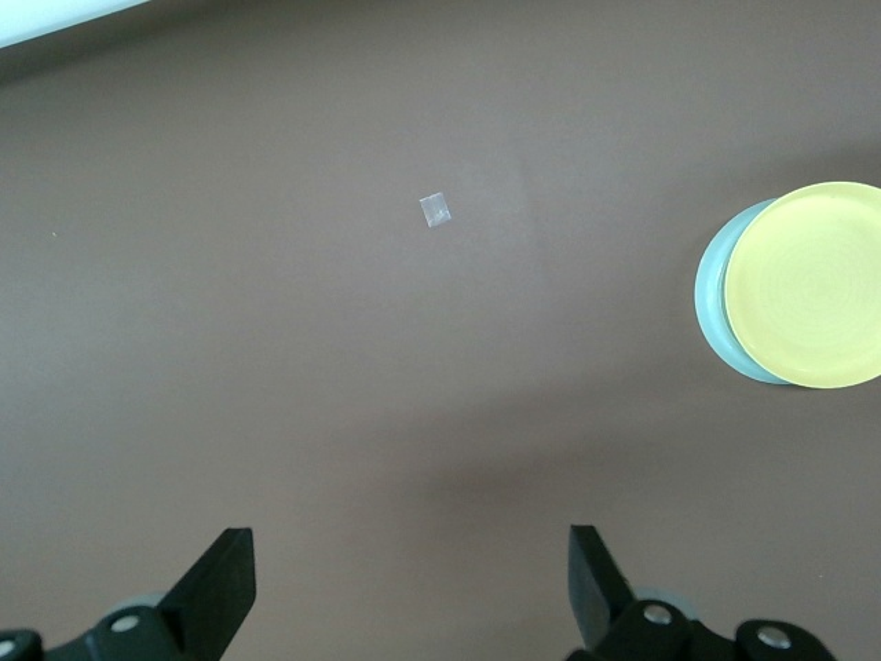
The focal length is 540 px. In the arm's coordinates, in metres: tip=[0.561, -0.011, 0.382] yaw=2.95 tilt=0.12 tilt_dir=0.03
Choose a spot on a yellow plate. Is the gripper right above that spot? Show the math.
Yellow plate: pixel (812, 282)
Going straight down, the gripper lands at: (478, 354)
Gap right in the image ≈ 0.288 m
Gap up in the image ≈ 0.070 m
Image right, in the arm's axes = (cos(yaw), sin(yaw)) = (cos(2.95), sin(2.95)) = (-0.982, 0.190)
Image up, in the arm's axes = (-sin(yaw), cos(yaw)) = (-0.190, -0.982)
Move = gap right * image right + gap up * image up = 0.288 * (-0.982, 0.190) + 0.070 * (-0.190, -0.982) = (-0.296, -0.014) m
Goal = tip + move = (0.561, -0.011) + (-0.296, -0.014) = (0.265, -0.025) m
Length of the move = sqrt((-0.296)^2 + (-0.014)^2) = 0.296 m
Lined up (within 0.02 m)? 0.296 >= 0.02, so no
